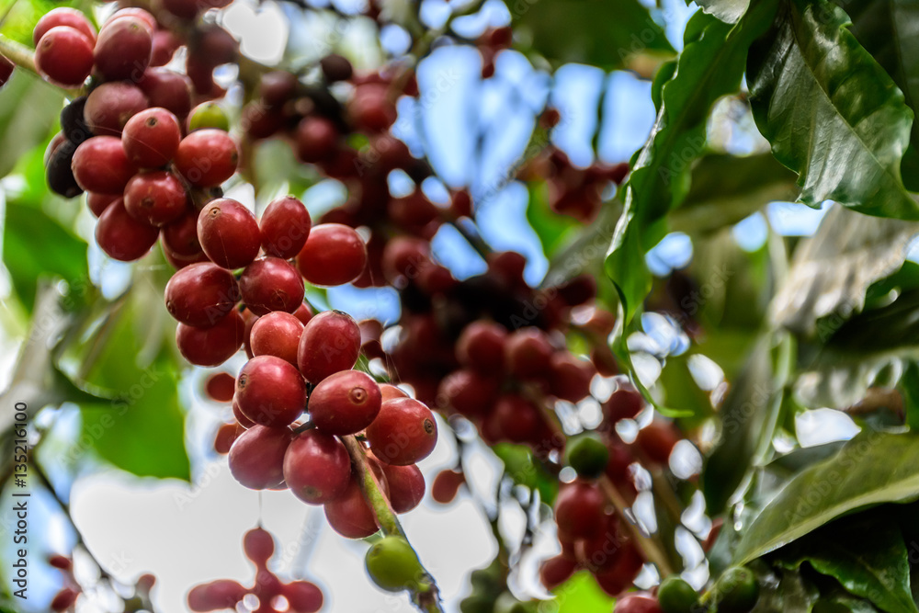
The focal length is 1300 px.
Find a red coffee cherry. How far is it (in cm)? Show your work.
Pixel: (317, 468)
Opposite edges: (308, 430), (324, 503)
Apparent span = sqrt((324 - 308)**2 + (503 - 430)**2) = 75 px
Physical span ~ 1.4 cm
Depth = focal length * physical span / apparent span = 1300 * 1.4 / 75 = 24.3 cm
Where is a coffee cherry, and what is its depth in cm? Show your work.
Pixel: (201, 294)
Opposite edges: (166, 302), (237, 287)
Apparent span = sqrt((237 - 166)**2 + (302 - 287)**2) = 73 px
Physical span ~ 1.5 cm
Depth = focal length * physical span / apparent span = 1300 * 1.5 / 73 = 26.7 cm
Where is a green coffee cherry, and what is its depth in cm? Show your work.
Pixel: (393, 564)
Opposite edges: (373, 545), (416, 585)
Apparent span = sqrt((416 - 373)**2 + (585 - 545)**2) = 59 px
Physical span ~ 1.1 cm
Depth = focal length * physical span / apparent span = 1300 * 1.1 / 59 = 24.2 cm
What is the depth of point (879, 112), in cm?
27.2
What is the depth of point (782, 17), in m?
0.298
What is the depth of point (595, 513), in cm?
38.3
